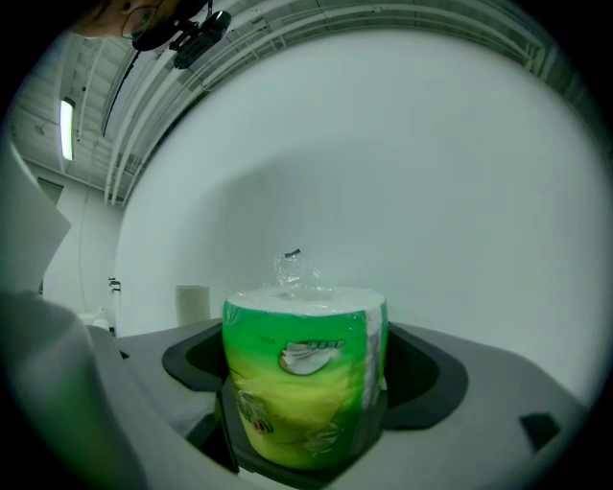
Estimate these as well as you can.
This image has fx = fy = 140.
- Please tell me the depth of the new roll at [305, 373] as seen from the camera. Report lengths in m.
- 0.06 metres
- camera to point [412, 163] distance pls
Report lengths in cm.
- 12 centimetres
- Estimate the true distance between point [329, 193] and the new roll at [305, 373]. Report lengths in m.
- 0.15 metres
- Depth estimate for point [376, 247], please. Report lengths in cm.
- 12 centimetres
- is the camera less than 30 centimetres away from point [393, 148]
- yep
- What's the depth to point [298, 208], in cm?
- 15 centimetres
